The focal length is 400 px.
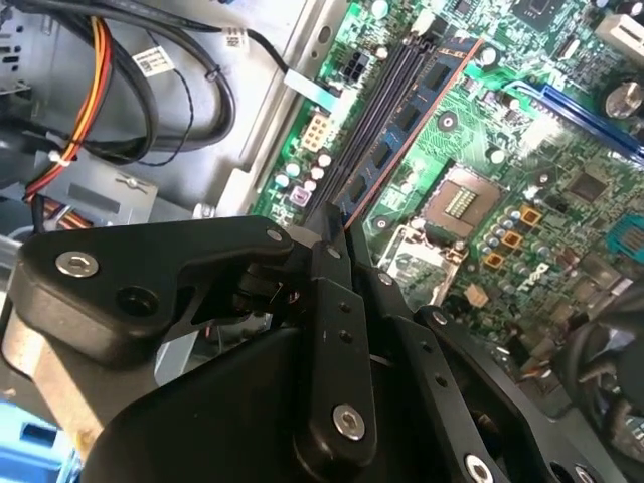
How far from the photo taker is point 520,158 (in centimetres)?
24.5

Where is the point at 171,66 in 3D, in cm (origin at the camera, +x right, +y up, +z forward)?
(-8.5, 9.9, 22.4)

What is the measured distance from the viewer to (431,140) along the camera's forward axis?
9.42 inches

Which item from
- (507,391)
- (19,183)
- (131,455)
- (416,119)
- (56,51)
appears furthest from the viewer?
(56,51)

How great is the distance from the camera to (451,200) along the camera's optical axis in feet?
0.841

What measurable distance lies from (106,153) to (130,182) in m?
0.018

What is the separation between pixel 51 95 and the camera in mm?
238

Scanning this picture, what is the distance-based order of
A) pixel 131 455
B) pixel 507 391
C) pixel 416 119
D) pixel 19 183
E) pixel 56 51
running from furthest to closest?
pixel 56 51
pixel 19 183
pixel 416 119
pixel 507 391
pixel 131 455

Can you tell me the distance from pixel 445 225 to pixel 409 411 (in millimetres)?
202

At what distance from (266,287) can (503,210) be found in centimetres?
20.8

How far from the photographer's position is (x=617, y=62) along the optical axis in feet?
0.718

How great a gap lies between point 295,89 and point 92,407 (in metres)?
0.186

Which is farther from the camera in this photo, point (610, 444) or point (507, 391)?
point (610, 444)

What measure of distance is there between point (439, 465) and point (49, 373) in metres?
0.065

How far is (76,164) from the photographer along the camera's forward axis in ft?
0.656

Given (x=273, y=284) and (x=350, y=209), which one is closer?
(x=273, y=284)

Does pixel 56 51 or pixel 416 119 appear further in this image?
pixel 56 51

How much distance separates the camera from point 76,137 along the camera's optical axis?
188 millimetres

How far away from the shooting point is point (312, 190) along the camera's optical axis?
9.54 inches

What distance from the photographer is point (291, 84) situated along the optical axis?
8.28 inches

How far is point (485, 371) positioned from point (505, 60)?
18.9 centimetres

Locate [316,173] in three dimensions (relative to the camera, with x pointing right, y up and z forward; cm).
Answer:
(-0.3, 4.0, 23.6)

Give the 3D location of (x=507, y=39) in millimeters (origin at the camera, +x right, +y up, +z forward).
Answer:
(101, 109, 214)
